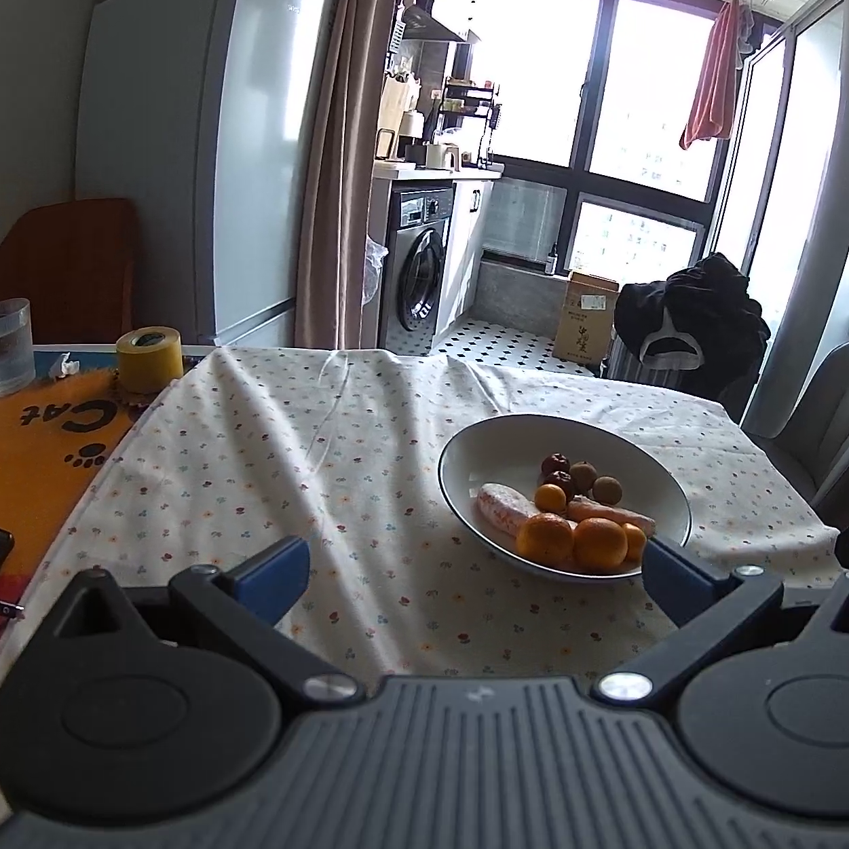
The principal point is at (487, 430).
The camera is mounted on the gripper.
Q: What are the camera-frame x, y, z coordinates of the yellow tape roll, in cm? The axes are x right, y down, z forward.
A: (-34.6, -6.8, 45.1)
